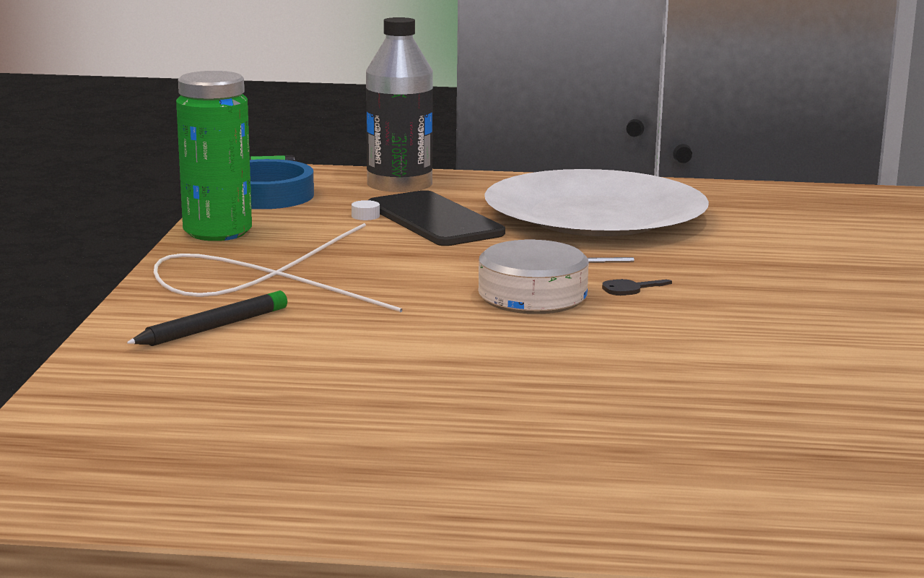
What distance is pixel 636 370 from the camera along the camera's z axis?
103.8 cm

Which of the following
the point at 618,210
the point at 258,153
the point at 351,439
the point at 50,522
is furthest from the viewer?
the point at 258,153

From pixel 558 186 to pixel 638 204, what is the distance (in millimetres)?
83

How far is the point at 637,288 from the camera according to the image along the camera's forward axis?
3.898 ft

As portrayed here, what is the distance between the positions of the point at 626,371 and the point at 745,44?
1.210 meters

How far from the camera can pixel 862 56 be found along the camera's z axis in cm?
215.7

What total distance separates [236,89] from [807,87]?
1.137m

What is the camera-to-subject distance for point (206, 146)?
50.00 inches

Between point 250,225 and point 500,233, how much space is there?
219 mm

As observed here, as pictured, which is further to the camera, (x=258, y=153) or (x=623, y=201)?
(x=258, y=153)

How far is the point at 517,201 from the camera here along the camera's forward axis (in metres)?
1.398

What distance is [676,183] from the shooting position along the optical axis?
143.5 centimetres

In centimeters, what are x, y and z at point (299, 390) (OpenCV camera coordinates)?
(-10.8, 6.7, 99.7)

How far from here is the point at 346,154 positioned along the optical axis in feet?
15.879

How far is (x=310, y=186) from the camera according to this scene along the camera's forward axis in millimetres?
1426

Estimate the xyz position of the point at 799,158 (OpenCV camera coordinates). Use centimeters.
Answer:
(49.4, -19.1, 220.1)

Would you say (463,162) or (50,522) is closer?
(50,522)
